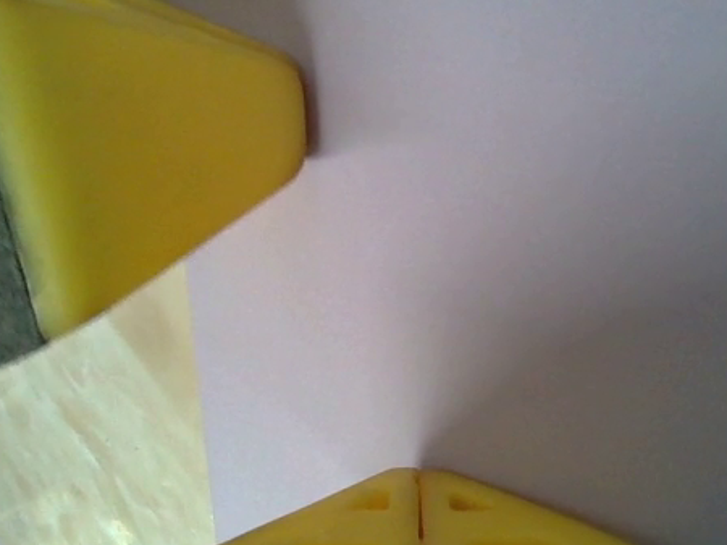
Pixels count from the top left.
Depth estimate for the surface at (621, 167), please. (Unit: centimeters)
6.0
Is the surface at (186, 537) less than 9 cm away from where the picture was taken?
no
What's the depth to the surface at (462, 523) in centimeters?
7.3
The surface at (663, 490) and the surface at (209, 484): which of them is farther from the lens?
surface at (209, 484)
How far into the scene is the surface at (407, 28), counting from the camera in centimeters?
7.3
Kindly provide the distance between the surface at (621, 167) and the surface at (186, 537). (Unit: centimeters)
13.9
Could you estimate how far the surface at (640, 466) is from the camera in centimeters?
6.8
